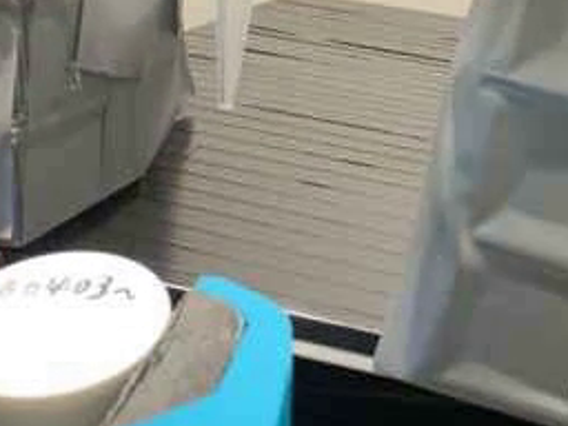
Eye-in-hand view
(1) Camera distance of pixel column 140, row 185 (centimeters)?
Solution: 34.2 cm
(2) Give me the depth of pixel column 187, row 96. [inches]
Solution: 16.4 in
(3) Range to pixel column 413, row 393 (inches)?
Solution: 10.4 in
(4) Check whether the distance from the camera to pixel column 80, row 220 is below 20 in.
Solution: Yes
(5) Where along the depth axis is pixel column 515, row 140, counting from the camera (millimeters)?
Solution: 195 mm
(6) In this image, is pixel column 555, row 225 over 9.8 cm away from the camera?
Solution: Yes
